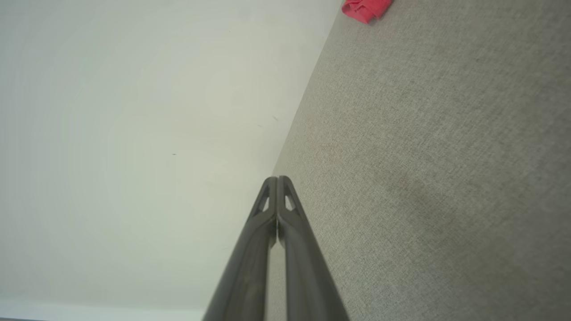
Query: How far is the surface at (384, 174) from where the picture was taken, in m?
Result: 0.188
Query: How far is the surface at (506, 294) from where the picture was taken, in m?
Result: 0.103
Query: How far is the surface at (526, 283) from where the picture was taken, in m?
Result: 0.096
